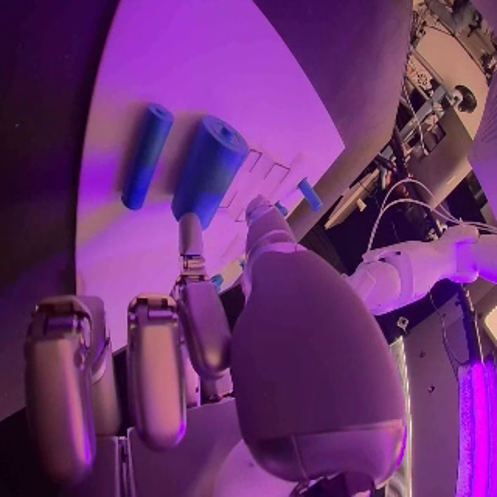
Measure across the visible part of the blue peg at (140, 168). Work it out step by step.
True size: about 4.8 cm
Edges: (128, 206), (162, 107)
Size in the image = sqrt((162 - 128)^2 + (206 - 107)^2) = 105 px
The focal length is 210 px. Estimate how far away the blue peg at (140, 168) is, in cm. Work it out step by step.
Distance from the camera = focal length * true size / size in the image = 210 * 4.8 / 105 = 9.6 cm
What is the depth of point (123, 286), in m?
0.19
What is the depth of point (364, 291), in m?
0.35
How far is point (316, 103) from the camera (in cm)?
16.8
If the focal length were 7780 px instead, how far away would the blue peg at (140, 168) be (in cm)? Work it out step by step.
Distance from the camera = focal length * true size / size in the image = 7780 * 4.8 / 105 = 355.7 cm
